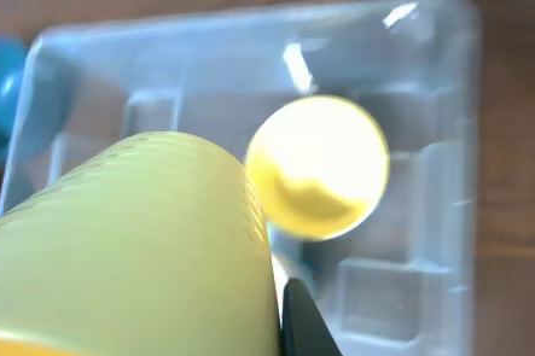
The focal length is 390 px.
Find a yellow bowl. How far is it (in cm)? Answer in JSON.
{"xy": [318, 156], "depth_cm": 37.3}
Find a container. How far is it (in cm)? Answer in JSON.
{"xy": [195, 74], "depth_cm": 40.9}
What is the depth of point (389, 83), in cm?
38.3
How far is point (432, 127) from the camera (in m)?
0.369
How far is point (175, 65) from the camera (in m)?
0.393
